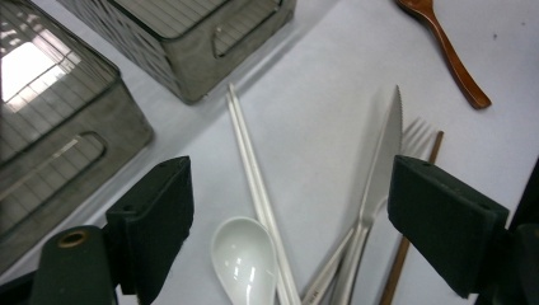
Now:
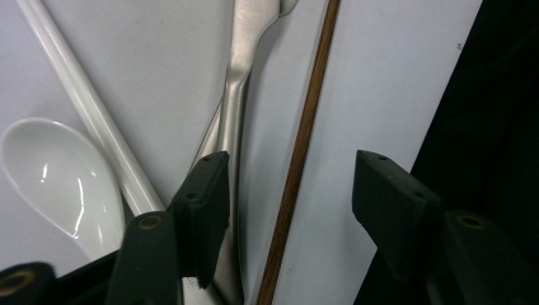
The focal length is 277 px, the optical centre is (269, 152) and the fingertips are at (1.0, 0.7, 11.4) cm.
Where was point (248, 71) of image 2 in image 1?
[372, 223]
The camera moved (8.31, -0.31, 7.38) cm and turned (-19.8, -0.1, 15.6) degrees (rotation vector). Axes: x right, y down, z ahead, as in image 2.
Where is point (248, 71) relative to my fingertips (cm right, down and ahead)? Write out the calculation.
Match in image 1: (372, 223)
Lens distortion: small
With the camera's turn undone = (372, 223) rotated by (19.8, 0.1, -15.6) degrees = (374, 97)
Disparity in x = 374 − 248 = 126 px
Pixels from centre = 374 − 269 = 105 px
Depth = (focal length × move right − pixels from centre × move ahead) / disparity = (277 × 8.31 − 105 × 7.38) / 126 = (2301.87 − 774.9) / 126 = 1526.97 / 126 = 12.1 cm
Right of the camera = (x − centre x) × depth / focal length = (248 − 269) × 12.1 / 277 = -0.9 cm
Down from the camera = (y − centre y) × depth / focal length = (71 − 152) × 12.1 / 277 = -3.5 cm
Offset = (right, down, depth) − fingertips = (-0.9, -3.5, 12.1) − (1.0, 0.7, 11.4) = (-1.9, -4.2, 0.7) cm
Between the fingers? no
